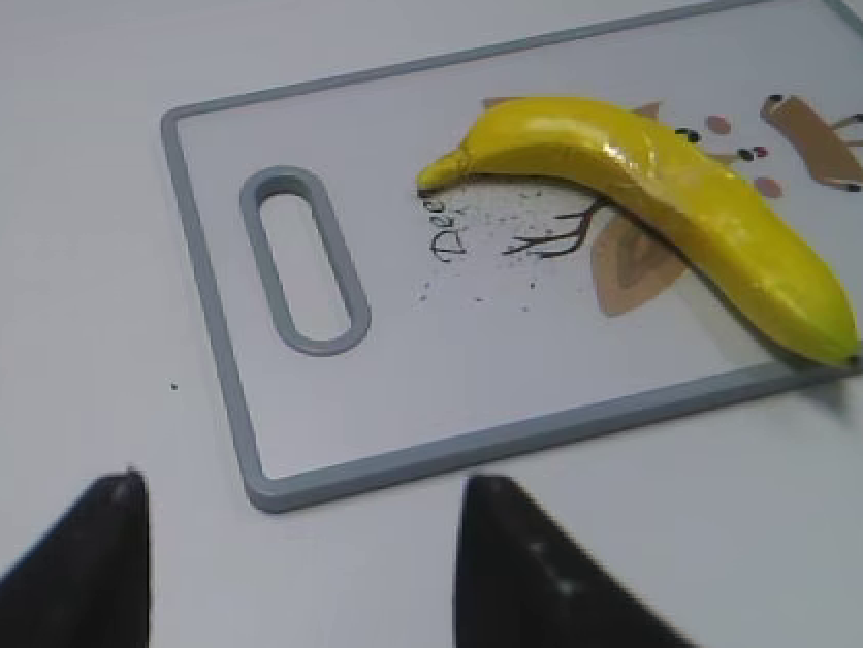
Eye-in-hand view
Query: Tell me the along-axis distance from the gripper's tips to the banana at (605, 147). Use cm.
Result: 33.1 cm.
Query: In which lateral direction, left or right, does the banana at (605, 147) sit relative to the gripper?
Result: Right.
